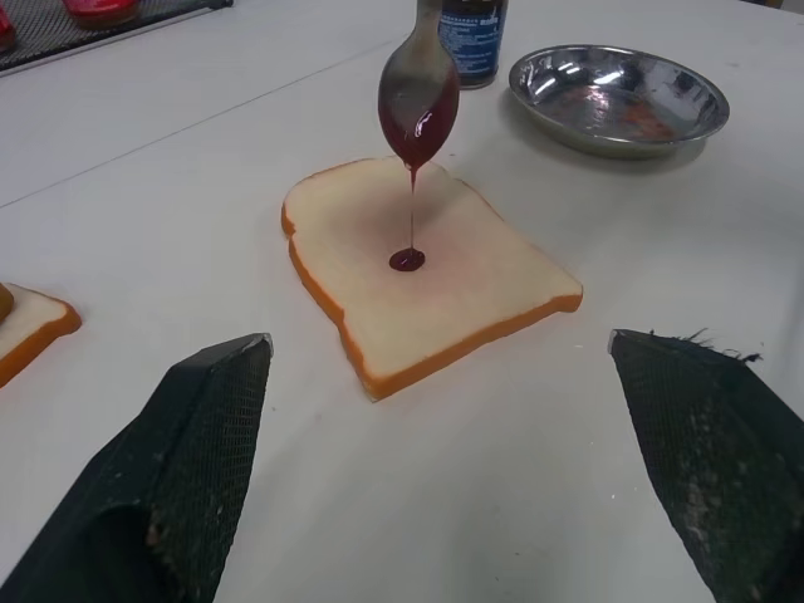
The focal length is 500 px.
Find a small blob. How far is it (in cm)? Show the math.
Location: (406, 261)
Edge pixels: (389, 265), (424, 255)
Size in pixels = sqrt((424 - 389)^2 + (265 - 255)^2) = 36 px
True size ≈ 1.7 cm
Depth = focal length * true size / size in pixels = 500 * 1.7 / 36 = 23.6 cm
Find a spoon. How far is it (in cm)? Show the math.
Location: (418, 94)
Edge pixels: (378, 97), (459, 97)
Size in pixels = 459 - 378 = 81 px
True size ≈ 2.8 cm
Depth = focal length * true size / size in pixels = 500 * 2.8 / 81 = 17.3 cm
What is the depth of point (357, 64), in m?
0.390
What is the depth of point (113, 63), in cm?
38.8
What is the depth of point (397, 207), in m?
0.253
